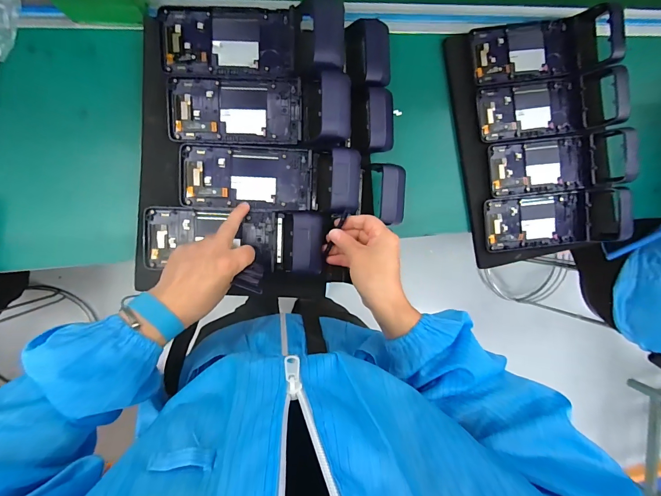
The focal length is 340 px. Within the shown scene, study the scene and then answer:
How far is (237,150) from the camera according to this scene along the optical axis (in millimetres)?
434

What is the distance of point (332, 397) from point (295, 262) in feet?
0.712

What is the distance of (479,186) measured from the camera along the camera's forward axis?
1.682 ft

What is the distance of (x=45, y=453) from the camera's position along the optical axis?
10.03 inches

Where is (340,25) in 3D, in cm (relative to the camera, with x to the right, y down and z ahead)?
(1.2, -26.0, 39.6)

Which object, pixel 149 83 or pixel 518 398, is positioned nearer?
pixel 518 398

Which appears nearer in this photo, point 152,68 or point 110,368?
point 110,368

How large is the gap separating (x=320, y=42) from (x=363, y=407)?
1.244 feet

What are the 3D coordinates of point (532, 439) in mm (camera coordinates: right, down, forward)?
(163, 155, 273)

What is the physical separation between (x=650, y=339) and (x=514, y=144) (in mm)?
605

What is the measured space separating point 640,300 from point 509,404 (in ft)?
2.201

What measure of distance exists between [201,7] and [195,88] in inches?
3.89

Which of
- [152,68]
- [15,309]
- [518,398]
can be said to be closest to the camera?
[518,398]

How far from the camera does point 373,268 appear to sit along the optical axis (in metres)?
0.358

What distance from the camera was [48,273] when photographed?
3.556 feet

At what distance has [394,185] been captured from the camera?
1.439ft

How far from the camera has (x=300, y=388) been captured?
8.15 inches

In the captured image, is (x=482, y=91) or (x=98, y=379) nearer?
(x=98, y=379)

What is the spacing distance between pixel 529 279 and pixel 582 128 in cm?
109.8

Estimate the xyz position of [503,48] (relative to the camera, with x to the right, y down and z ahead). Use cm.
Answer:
(25.7, -29.7, 50.2)

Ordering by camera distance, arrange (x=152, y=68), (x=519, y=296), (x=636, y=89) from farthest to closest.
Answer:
(x=519, y=296) → (x=636, y=89) → (x=152, y=68)

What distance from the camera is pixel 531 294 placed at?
1.405 metres

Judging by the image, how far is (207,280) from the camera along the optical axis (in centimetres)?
35.5
